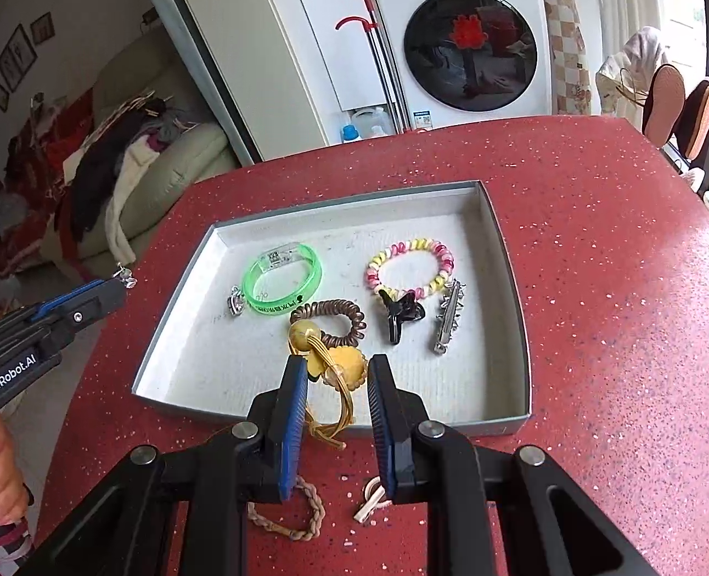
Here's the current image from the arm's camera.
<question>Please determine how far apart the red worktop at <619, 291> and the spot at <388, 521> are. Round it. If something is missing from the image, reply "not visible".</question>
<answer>around 24 centimetres</answer>
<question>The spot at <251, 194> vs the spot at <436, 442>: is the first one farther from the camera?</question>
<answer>yep</answer>
